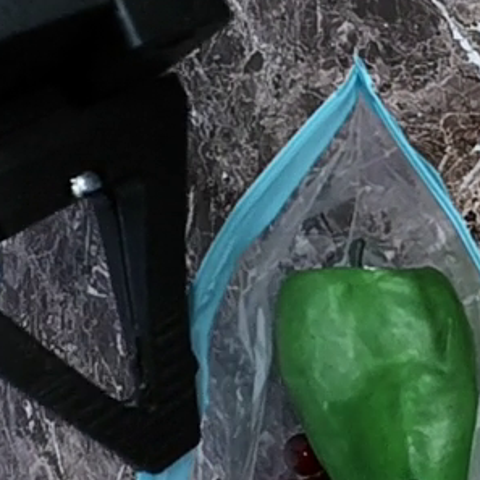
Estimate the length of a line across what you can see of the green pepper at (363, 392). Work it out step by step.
Physical size: about 6.0 cm
Edge pixels: (293, 400), (475, 381)
Size in pixels = sqrt((475 - 293)^2 + (400 - 381)^2) = 183 px
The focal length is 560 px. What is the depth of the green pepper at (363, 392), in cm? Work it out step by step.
Depth = focal length * physical size / size in pixels = 560 * 6.0 / 183 = 18.4 cm
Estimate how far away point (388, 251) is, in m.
0.28
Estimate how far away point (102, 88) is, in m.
0.09
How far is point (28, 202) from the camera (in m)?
0.09
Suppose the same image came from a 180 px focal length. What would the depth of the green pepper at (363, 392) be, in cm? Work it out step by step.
Depth = focal length * physical size / size in pixels = 180 * 6.0 / 183 = 5.9 cm
